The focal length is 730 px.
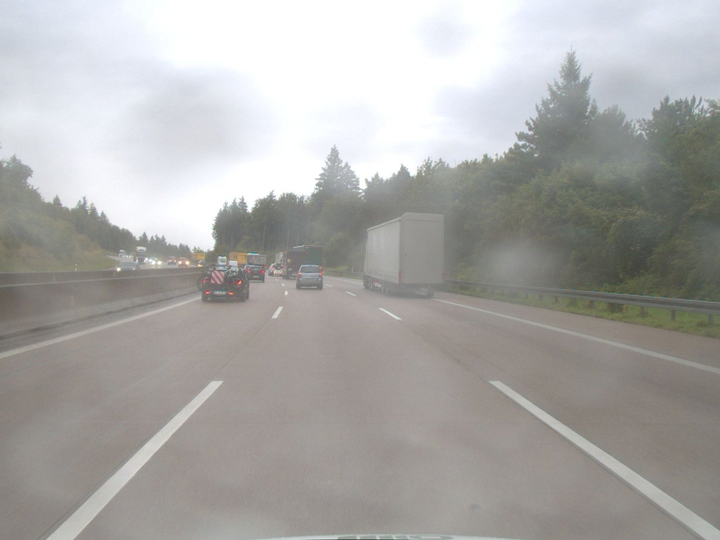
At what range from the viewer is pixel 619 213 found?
34.9 m

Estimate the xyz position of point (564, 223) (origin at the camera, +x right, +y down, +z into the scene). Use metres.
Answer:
(12.06, -2.63, 42.94)

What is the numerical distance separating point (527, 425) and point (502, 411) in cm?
73

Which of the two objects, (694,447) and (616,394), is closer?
(694,447)

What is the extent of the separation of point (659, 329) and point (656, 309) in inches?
287

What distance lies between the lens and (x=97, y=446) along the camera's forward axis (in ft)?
21.0

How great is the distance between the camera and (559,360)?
490 inches

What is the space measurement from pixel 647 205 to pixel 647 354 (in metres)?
22.4

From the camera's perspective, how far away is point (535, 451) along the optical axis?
6.23 m

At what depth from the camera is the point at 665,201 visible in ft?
102

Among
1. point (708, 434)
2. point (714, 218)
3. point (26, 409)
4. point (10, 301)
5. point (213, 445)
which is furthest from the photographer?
point (714, 218)

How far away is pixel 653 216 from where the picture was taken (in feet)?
109

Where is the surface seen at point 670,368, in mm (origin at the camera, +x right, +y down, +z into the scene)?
(4882, 1478, 11449)

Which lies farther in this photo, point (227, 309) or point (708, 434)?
point (227, 309)

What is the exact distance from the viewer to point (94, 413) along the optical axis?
7.79 metres

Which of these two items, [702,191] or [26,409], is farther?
[702,191]

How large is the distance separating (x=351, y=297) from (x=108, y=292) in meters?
15.8

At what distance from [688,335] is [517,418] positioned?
1133 cm

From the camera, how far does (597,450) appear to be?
20.8ft

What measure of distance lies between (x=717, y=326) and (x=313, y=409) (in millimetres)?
14484

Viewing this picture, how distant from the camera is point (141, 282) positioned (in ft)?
90.2

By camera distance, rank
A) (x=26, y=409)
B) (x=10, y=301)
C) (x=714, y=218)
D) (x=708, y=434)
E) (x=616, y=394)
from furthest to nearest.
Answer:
(x=714, y=218)
(x=10, y=301)
(x=616, y=394)
(x=26, y=409)
(x=708, y=434)

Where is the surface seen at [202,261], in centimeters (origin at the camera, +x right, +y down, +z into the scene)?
(-613, -32, 2828)
